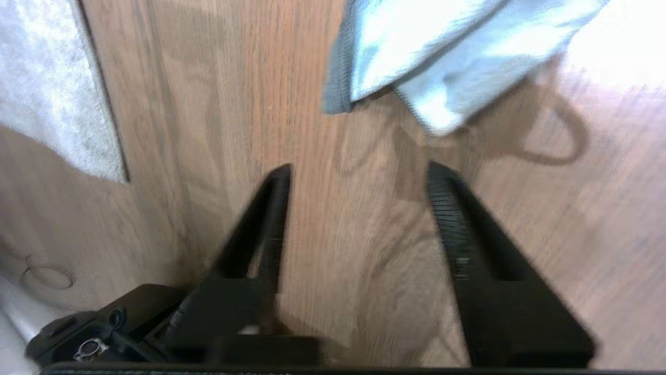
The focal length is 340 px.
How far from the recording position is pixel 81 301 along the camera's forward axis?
1.120m

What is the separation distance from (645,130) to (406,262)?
228 mm

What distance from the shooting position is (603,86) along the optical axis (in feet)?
0.722

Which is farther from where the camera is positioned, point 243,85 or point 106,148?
point 106,148

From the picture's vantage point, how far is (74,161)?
23.55 inches

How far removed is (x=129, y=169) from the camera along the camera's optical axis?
0.569 m

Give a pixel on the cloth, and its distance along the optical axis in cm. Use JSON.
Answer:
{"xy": [447, 62], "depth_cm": 23.2}

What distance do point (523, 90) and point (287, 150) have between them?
234 millimetres

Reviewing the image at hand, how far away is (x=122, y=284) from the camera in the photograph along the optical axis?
85.3 centimetres

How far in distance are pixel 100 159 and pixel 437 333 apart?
58.5 centimetres

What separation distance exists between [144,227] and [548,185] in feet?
2.164

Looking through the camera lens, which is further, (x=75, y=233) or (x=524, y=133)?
(x=75, y=233)

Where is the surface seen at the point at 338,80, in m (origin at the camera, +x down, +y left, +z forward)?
(-0.074, -0.005, 0.238)

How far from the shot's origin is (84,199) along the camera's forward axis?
0.725 meters

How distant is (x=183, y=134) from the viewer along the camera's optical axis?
0.453 meters

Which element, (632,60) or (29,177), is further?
(29,177)

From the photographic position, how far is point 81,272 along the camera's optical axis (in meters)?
0.973

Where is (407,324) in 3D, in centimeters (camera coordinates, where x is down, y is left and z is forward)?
(17.1, -9.3, 40.5)
